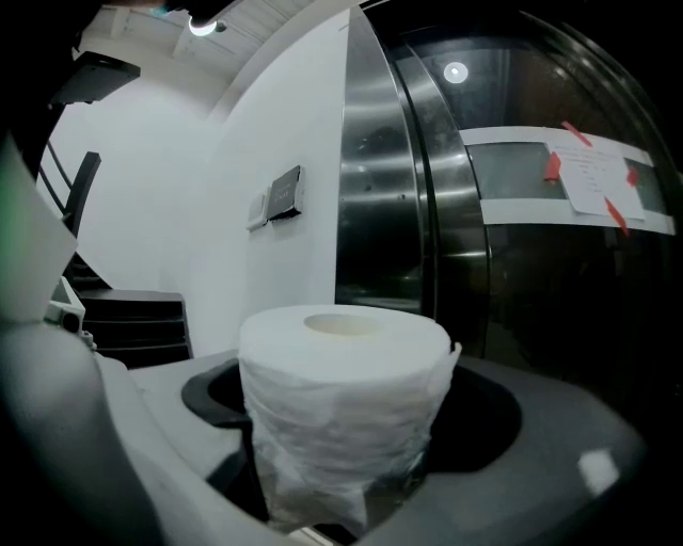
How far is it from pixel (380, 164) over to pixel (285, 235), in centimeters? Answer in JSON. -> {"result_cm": 19.6}
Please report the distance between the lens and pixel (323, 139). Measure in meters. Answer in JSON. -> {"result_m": 0.247}
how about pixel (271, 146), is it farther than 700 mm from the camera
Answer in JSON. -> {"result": false}
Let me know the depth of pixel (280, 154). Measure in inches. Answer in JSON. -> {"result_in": 12.6}
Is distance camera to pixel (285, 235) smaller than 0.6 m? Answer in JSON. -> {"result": true}
